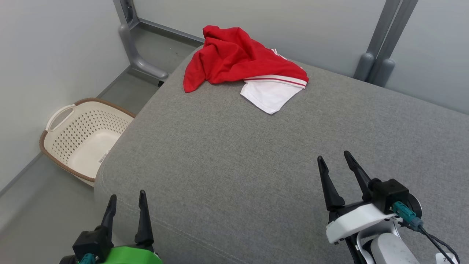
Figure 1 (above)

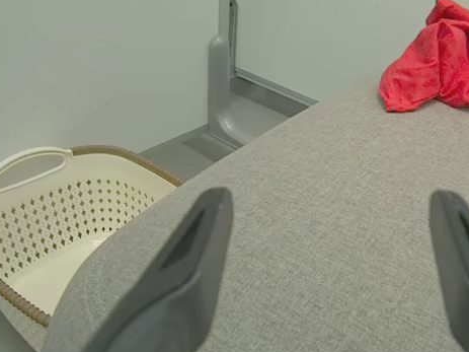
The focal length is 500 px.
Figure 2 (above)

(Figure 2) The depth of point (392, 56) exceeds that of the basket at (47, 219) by 17 centimeters.
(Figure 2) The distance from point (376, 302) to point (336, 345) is 3 centimeters.
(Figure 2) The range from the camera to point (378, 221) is 30 centimeters.
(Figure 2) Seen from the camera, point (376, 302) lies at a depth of 25 centimeters.
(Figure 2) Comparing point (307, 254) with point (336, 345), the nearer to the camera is point (336, 345).
